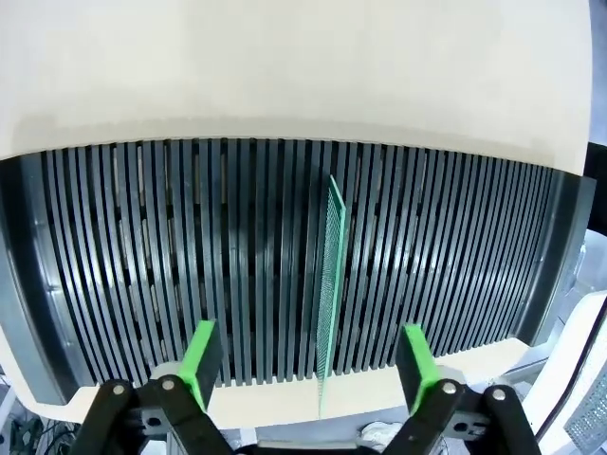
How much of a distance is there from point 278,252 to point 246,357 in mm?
83

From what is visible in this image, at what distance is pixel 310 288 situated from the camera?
22.5 centimetres

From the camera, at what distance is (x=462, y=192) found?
0.224 metres

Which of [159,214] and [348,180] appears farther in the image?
[348,180]

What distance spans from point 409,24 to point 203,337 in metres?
0.229

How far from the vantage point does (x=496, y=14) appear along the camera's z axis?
20.3 centimetres

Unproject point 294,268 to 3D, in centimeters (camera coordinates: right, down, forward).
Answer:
(-0.6, 2.1, 21.6)

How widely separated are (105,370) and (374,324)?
0.206m

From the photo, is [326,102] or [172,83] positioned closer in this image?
[172,83]

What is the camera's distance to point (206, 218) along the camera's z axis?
0.191 metres

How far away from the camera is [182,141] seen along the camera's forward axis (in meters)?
0.176

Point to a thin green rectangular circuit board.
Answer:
(331, 275)

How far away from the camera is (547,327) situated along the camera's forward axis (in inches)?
10.94

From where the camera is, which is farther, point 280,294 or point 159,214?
point 280,294

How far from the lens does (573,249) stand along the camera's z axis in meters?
0.250

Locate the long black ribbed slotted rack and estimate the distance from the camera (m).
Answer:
(143, 257), 0.190 m

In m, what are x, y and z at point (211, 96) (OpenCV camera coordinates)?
(-0.056, -0.084, 0.188)

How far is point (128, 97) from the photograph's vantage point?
175 mm

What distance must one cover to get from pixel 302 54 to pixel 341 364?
0.224m
